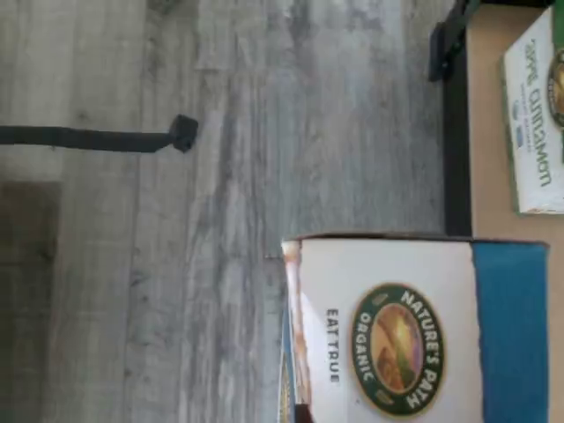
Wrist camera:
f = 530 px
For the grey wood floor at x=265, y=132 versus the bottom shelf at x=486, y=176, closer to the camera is the bottom shelf.
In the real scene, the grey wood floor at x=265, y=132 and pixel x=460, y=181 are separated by 7.0 inches, point to point.
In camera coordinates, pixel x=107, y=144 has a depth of 19.2 inches.
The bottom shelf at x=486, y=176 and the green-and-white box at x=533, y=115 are 2.3 inches apart.
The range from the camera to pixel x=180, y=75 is 19.7 inches.
